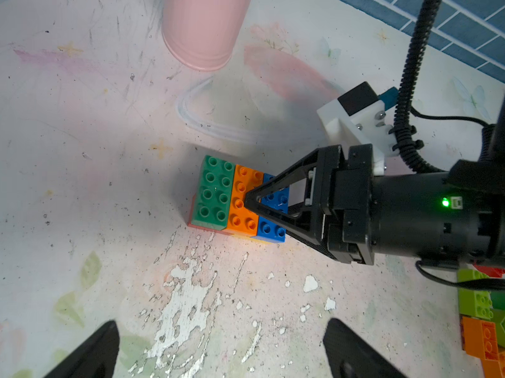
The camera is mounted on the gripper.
fingertip-to-orange lego brick located at [242, 223] lateral offset (centimetres)	right: 1.8
tool-frame planar TCP move to the pink pen cup (centimetres)	left: 2.2, up: 14.2
fingertips to the pink pen cup along approach axis (centimetres)	21.1
approach-axis distance from the gripper tips to the orange lego brick located at [242, 223] (centimetres)	9.8
